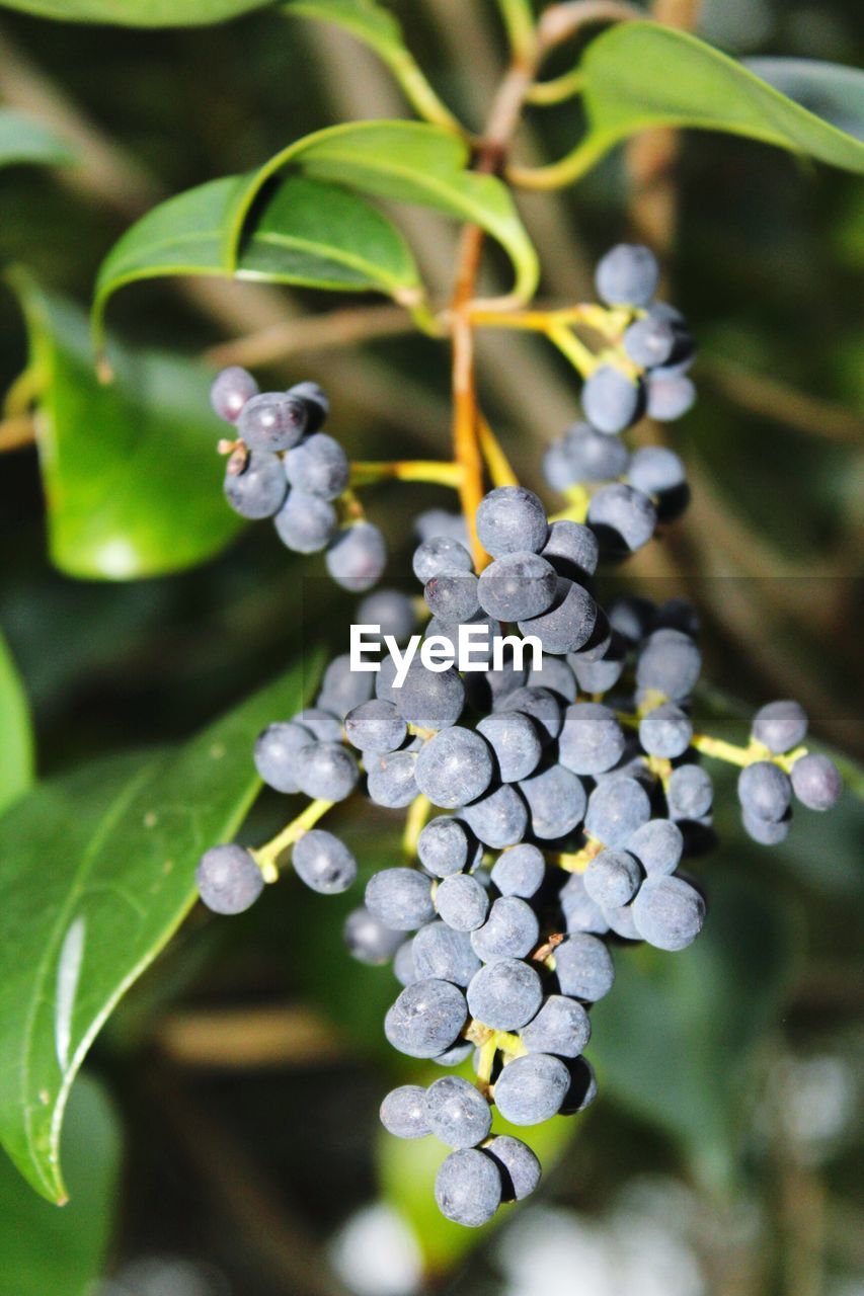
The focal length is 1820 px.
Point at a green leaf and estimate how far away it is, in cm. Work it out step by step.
Location: (270, 243)
Opposite edges: (114, 245), (402, 240)
Span in pixels = sqrt((402 - 114)**2 + (245 - 240)**2) = 288 px
Physical span ~ 2.7 cm
Distance from the camera = focal length * physical span / span in pixels = 1820 * 2.7 / 288 = 17.1 cm
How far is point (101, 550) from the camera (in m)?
0.203
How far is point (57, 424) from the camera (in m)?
0.200
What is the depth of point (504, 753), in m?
0.135
